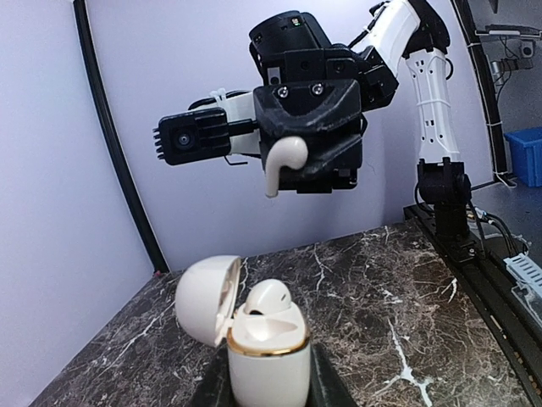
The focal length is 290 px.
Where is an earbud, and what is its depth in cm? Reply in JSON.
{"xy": [269, 297], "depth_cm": 9.3}
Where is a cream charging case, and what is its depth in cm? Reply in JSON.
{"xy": [268, 343], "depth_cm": 6.5}
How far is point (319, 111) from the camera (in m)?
0.13
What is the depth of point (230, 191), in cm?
76.2
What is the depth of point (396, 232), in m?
0.57
